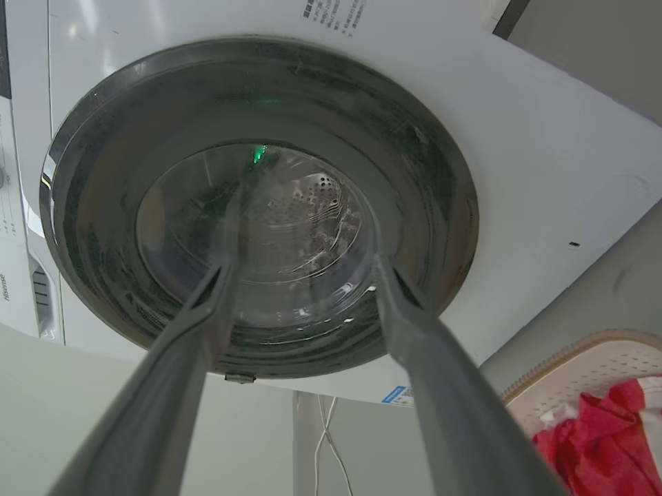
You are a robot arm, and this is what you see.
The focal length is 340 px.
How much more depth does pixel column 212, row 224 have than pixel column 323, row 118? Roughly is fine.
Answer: Pixel column 212, row 224 sits 0.14 metres further back.
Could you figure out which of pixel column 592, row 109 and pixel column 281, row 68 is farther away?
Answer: Pixel column 592, row 109, it's more distant.
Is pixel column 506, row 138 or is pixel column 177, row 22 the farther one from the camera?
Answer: I think pixel column 506, row 138.
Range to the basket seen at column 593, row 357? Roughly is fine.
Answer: Approximately 0.39 metres.
